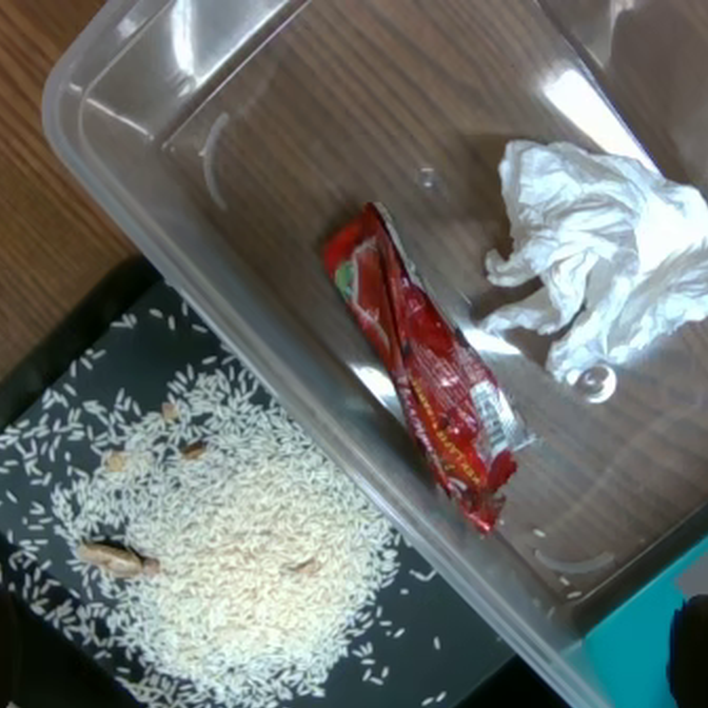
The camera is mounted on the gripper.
the red snack wrapper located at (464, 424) offset from gripper (L/R) ... 5 cm right
lateral correction for the white tissue ... Right
finger alignment to the black tray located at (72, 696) ... 13 cm left, 20 cm down
the white tissue camera depth ... 25 cm
